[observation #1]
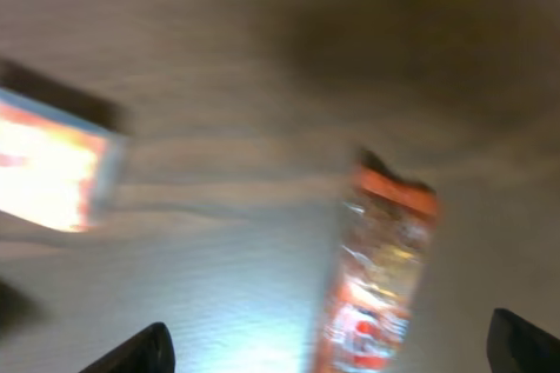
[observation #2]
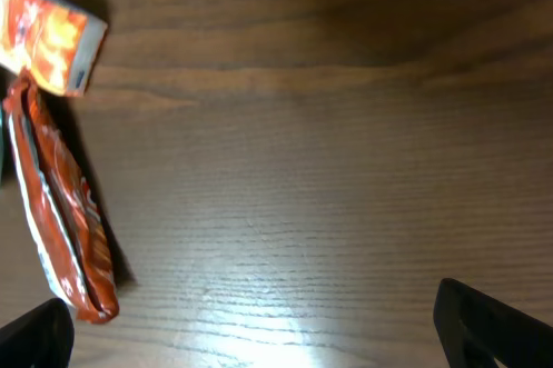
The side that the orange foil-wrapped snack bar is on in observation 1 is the right.
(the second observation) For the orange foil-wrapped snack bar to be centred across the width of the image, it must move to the right.
